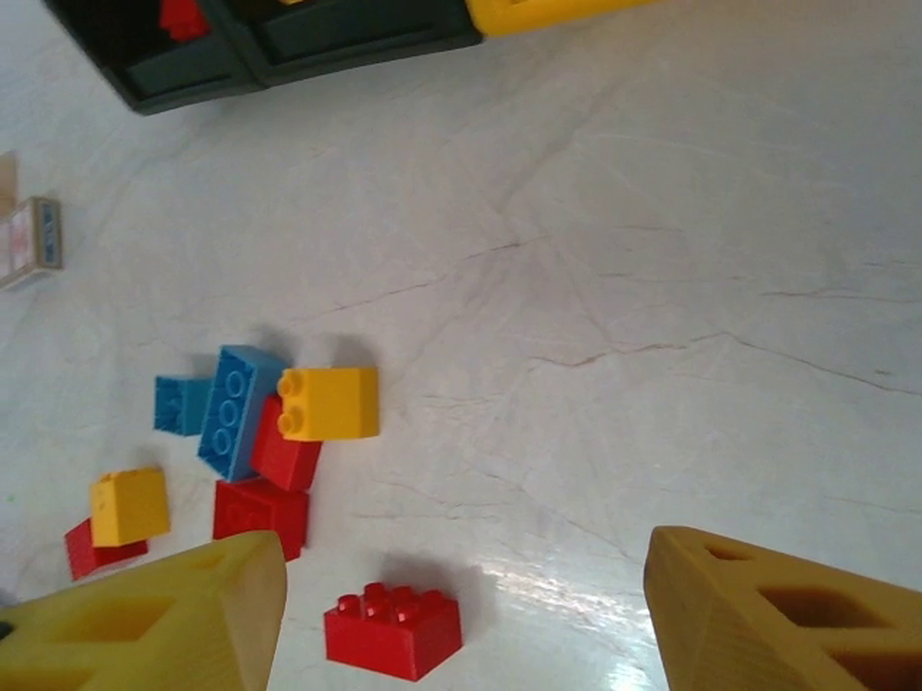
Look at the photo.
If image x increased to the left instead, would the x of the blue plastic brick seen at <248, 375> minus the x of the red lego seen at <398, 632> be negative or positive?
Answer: positive
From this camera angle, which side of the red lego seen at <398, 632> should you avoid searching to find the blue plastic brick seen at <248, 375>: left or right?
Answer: right
